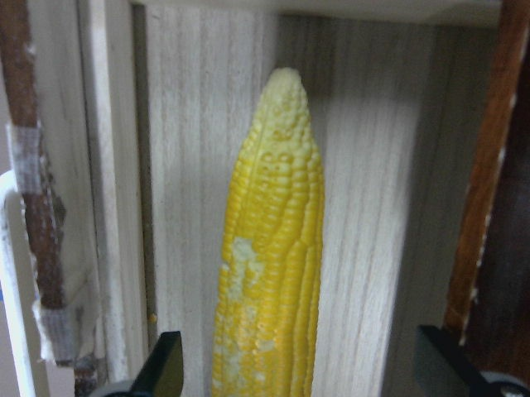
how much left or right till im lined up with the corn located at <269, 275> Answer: left: 11 mm
